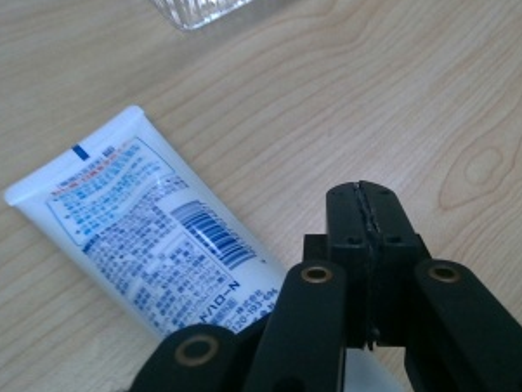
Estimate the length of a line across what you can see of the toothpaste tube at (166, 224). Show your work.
Physical span ≈ 4.7 cm
Edges: (100, 284), (207, 188)
Apparent span = sqrt((207 - 100)^2 + (284 - 188)^2) = 144 px
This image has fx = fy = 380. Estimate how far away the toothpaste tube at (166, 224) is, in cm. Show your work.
Distance from the camera = focal length * physical span / apparent span = 380 * 4.7 / 144 = 12.4 cm
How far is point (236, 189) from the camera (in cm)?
16.0
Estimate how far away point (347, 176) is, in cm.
16.7
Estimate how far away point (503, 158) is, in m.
0.176
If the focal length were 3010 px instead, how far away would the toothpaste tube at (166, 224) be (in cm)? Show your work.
Distance from the camera = focal length * physical span / apparent span = 3010 * 4.7 / 144 = 98.2 cm
